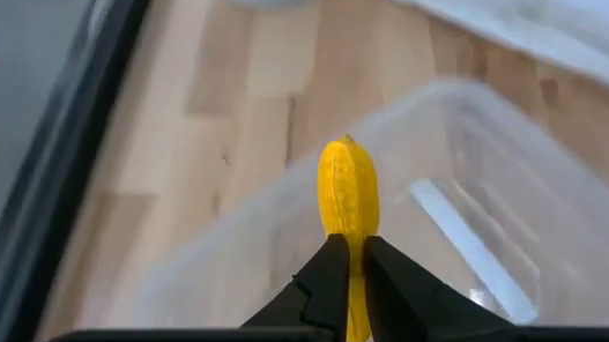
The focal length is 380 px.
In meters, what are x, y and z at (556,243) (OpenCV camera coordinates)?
(0.119, 0.034, 0.169)

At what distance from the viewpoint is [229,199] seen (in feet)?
0.713

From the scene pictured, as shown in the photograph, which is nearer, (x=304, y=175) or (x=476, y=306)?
(x=476, y=306)

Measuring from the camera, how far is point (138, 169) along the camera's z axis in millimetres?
240

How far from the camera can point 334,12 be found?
26.1 cm

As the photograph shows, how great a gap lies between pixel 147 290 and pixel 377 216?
0.499 ft

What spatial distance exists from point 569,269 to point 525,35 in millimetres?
129

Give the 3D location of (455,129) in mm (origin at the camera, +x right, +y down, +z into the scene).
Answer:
(84, -23, 204)

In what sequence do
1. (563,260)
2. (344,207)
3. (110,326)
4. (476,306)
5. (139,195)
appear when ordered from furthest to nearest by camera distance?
1. (139,195)
2. (110,326)
3. (563,260)
4. (344,207)
5. (476,306)

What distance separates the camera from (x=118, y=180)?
0.786 feet

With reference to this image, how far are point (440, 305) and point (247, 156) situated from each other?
0.176m

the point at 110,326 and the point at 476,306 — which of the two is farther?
the point at 110,326

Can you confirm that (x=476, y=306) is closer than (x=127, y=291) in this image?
Yes

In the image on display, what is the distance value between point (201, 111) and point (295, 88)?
6.3 cm

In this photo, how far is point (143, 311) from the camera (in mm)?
199

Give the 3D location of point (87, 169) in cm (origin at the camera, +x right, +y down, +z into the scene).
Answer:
(-13.8, -0.1, 24.4)

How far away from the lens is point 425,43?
23.4 cm

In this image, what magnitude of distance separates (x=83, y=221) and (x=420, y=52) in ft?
0.760

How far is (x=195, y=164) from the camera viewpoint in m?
0.232

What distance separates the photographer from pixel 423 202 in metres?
0.191

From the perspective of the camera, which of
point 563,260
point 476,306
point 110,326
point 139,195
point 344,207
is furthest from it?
point 139,195

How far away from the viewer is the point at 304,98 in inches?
9.29
